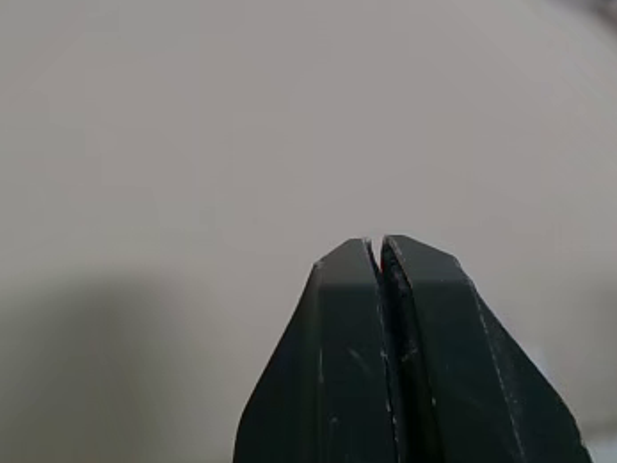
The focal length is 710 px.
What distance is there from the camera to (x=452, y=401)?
6.3cm

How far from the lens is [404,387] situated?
0.069 metres

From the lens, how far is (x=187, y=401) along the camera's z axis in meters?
0.116

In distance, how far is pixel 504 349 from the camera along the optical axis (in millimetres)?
72

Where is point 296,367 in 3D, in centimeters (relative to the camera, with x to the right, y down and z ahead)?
(-0.1, 1.3, 7.0)

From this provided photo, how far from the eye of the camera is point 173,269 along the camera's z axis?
0.136 m

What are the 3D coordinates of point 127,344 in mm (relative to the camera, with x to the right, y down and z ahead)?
(-30, 19, 118)

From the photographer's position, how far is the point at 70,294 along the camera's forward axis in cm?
12.0

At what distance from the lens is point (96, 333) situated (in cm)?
11.7

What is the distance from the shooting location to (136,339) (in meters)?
0.120

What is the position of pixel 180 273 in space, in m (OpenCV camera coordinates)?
(-0.025, 0.008, 0.136)

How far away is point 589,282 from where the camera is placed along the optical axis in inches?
8.65
